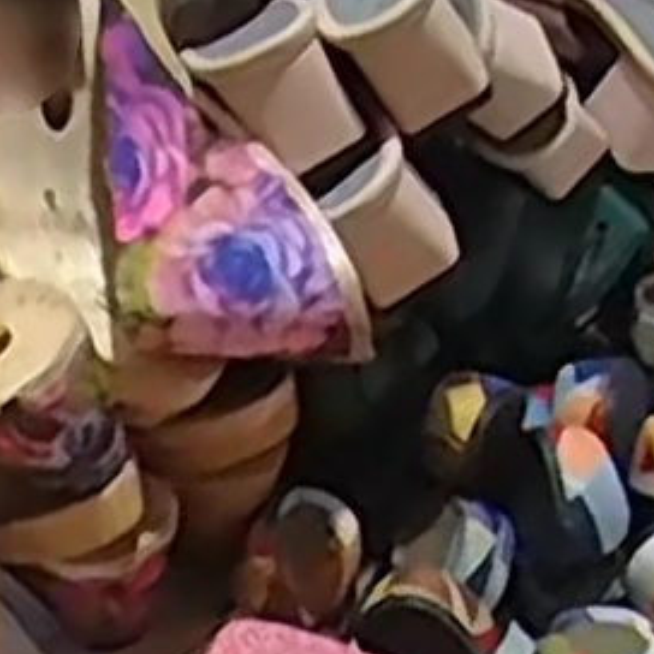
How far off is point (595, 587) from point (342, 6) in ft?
0.98

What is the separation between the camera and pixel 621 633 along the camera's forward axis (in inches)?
29.35

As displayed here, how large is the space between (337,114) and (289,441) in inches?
6.11

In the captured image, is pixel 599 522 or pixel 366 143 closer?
pixel 366 143

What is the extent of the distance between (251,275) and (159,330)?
0.04 m

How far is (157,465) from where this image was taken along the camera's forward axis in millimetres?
718

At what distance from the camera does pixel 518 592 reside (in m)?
0.78

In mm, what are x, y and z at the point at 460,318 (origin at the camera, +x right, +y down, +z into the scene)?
(64, -4, 796)

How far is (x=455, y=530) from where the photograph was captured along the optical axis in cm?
75.4

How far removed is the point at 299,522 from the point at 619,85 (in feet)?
0.85

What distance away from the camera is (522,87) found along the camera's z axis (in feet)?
2.42

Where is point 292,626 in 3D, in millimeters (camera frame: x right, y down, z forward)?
(-14, 125, 706)

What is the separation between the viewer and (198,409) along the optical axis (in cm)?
70.9

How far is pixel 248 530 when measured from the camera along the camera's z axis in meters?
0.74

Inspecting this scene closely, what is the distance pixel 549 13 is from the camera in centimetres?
82.5

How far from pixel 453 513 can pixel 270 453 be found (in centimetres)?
9.0

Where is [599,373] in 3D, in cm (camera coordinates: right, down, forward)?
(13.1, 2.2, 79.5)

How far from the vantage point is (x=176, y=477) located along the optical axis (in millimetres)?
719

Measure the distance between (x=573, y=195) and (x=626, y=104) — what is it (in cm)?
5.4
